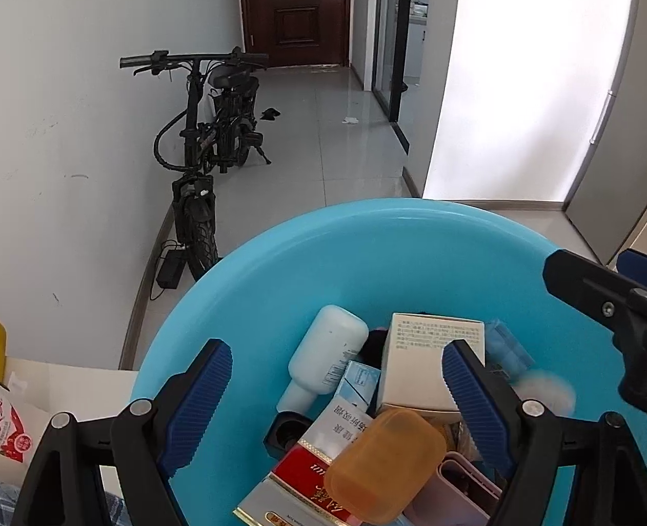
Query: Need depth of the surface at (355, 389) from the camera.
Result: That's 0.184 m.
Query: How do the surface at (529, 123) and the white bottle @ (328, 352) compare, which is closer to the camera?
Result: The white bottle @ (328, 352) is nearer the lens.
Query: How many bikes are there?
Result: There is one bike.
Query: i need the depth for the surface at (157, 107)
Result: Roughly 1.234 m from the viewpoint.
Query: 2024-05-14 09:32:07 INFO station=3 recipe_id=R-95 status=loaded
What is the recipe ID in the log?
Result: The recipe ID is R-95.
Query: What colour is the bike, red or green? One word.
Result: Black
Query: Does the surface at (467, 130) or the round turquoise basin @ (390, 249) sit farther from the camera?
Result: The surface at (467, 130) is more distant.
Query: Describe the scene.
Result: A large, round tub holding assorted small items, including boxes and a bottle, sits in front of the camera, with black gripper parts on both sides. Behind it, a tiled hallway with a bike by the left wall leads to a dark reddish-brown door.
